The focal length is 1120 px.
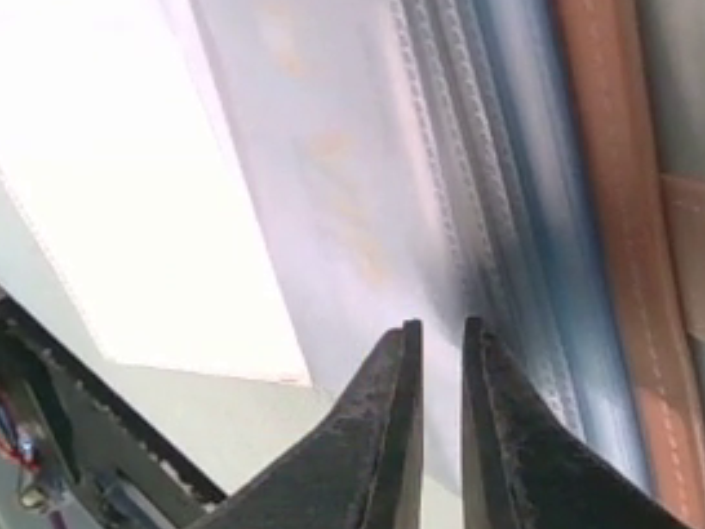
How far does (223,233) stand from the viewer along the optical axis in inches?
7.92

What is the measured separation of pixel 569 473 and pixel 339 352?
9.6 centimetres

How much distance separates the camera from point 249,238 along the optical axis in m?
0.198

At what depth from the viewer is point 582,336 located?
0.453ft

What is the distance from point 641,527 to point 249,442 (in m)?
0.235

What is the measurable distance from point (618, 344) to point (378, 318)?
0.045 metres

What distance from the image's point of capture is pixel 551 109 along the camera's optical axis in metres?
0.122

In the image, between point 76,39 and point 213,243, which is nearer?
point 76,39

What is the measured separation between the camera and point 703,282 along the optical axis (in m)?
0.124

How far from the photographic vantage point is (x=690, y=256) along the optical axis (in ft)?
0.405

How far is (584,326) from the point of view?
0.137 m

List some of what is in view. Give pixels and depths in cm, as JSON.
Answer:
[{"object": "sleeves", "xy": [383, 119], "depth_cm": 14.2}]

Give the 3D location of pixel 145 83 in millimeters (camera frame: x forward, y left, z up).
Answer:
(183, 33, 29)

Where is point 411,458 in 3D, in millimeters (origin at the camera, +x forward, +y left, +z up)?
(106, -6, -18)

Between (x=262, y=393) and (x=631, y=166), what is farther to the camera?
(x=262, y=393)

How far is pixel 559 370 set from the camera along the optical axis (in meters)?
0.144

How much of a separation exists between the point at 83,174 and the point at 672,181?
0.399ft
